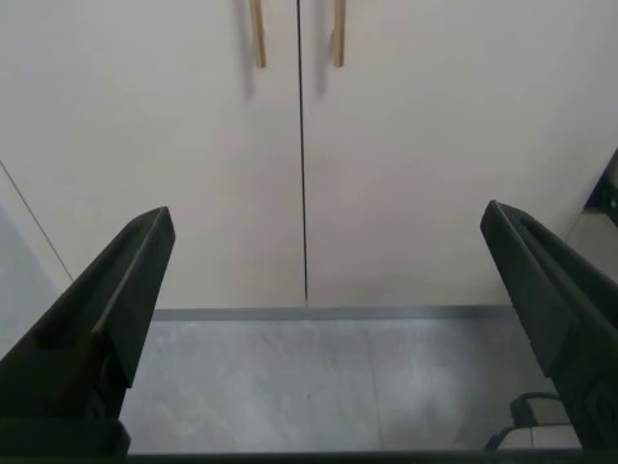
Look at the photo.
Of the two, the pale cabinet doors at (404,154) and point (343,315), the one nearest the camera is the pale cabinet doors at (404,154).
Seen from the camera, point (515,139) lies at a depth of 52.6 centimetres.
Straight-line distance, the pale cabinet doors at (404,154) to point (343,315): 44.1 centimetres.
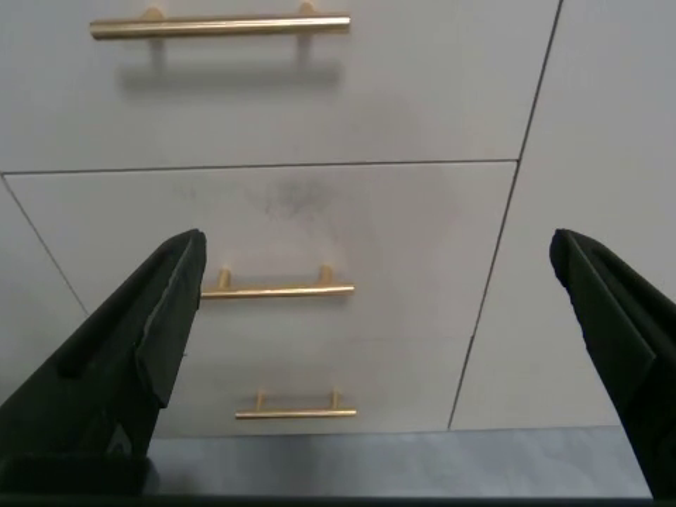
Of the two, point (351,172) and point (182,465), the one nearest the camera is point (351,172).
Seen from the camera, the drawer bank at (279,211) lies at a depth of 37.7 centimetres.
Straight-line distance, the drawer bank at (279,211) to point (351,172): 7.0 centimetres.
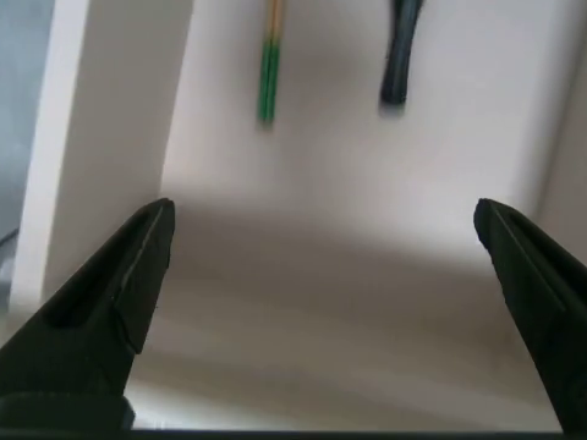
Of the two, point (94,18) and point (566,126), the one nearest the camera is point (94,18).
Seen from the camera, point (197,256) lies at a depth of 37.9 centimetres.
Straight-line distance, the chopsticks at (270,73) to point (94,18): 16.2 centimetres.
